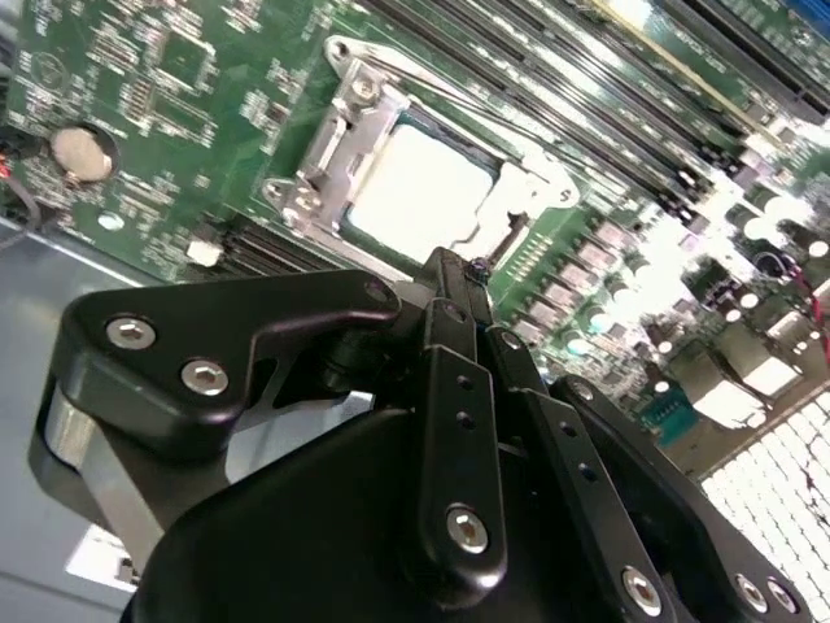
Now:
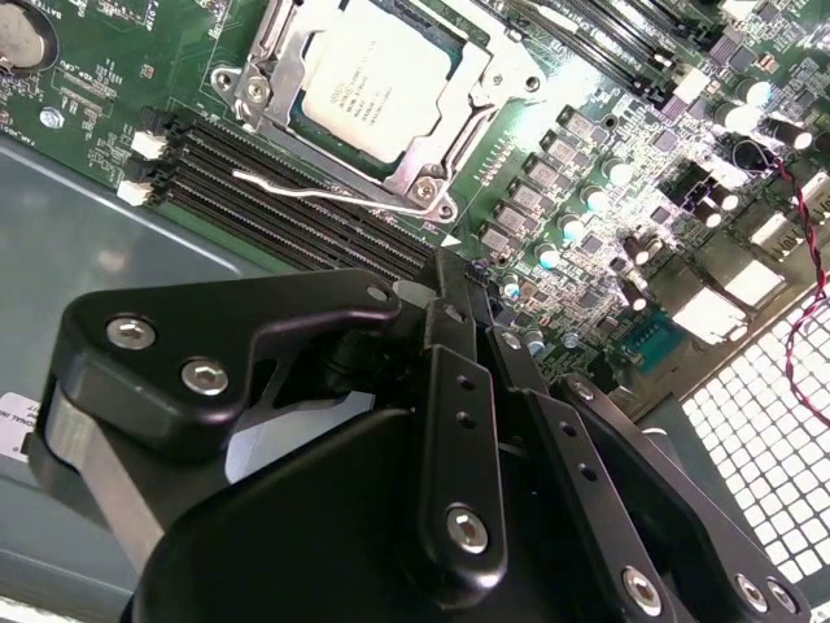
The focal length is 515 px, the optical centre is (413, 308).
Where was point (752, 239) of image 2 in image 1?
[769, 333]
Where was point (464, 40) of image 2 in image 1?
[503, 160]
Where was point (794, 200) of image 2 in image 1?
[809, 301]
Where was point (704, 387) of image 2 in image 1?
[723, 468]
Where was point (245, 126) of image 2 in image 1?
[295, 231]
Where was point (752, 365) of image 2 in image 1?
[768, 451]
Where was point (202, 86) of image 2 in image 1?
[254, 194]
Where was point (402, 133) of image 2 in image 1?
[443, 238]
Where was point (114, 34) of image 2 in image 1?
[173, 150]
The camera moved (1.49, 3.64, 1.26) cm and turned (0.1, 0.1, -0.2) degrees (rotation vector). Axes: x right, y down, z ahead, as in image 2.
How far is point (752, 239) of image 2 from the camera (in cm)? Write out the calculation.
In image 1: (769, 333)
Lens distortion: small
Without the rotation = (769, 333) rotated by (-0.1, -0.1, 0.2) degrees = (768, 335)
Shift in y = 335 − 239 = 96 px
Pixels from centre = 335 − 308 = 27 px
Depth = (focal length × move down − pixels from centre × move ahead) / shift = (515 × 3.64 − 27 × 1.26) / 96 = (1874.6 − 34.02) / 96 = 1840.58 / 96 = 19.2 cm
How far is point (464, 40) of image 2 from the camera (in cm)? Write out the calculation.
In image 1: (503, 160)
Lens distortion: small
Without the rotation = (503, 160) rotated by (-0.1, -0.1, 0.2) degrees = (503, 161)
Shift in y = 161 − 40 = 121 px
Pixels from centre = 161 − 308 = -147 px
Depth = (focal length × move down − pixels from centre × move ahead) / shift = (515 × 3.64 − (-147) × 1.26) / 121 = (1874.6 − (-185.22)) / 121 = 2059.82 / 121 = 17.0 cm
